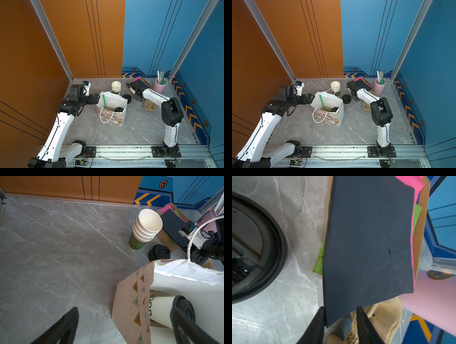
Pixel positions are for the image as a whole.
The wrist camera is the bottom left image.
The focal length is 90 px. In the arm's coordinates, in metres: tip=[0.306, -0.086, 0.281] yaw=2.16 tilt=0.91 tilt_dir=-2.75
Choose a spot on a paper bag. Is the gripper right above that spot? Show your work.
Paper bag: pixel (133, 292)
Where the gripper would land: (104, 306)
Offset right in the picture: about 0.033 m
Offset up in the picture: about 0.025 m
Picture right, in the arm's axes = (cos(yaw), sin(yaw)) = (cos(2.16), sin(2.16)) = (-0.556, 0.831)
Picture up, in the arm's axes = (-sin(yaw), cos(yaw)) = (-0.831, -0.556)
Move = offset right * picture right + offset up * picture up = 0.033 * (-0.556, 0.831) + 0.025 * (-0.831, -0.556) = (-0.039, 0.014) m
New position = tip + move = (0.306, -0.086) + (-0.039, 0.014) = (0.267, -0.072) m
Distance to move = sqrt((-0.039)^2 + 0.014^2) = 0.041 m
Lined up (within 0.02 m)? 0.041 >= 0.02, so no
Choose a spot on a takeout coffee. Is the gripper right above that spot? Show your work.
Takeout coffee: pixel (161, 309)
Where the gripper would land: (104, 306)
Offset right in the picture: about 0.149 m
Offset up in the picture: about -0.008 m
Picture right, in the arm's axes = (cos(yaw), sin(yaw)) = (cos(2.16), sin(2.16)) = (-0.556, 0.831)
Picture up, in the arm's axes = (-sin(yaw), cos(yaw)) = (-0.831, -0.556)
Move = offset right * picture right + offset up * picture up = 0.149 * (-0.556, 0.831) + (-0.008) * (-0.831, -0.556) = (-0.076, 0.128) m
New position = tip + move = (0.306, -0.086) + (-0.076, 0.128) = (0.230, 0.042) m
Distance to move = sqrt((-0.076)^2 + 0.128^2) = 0.149 m
Lined up (within 0.02 m)? 0.149 >= 0.02, so no
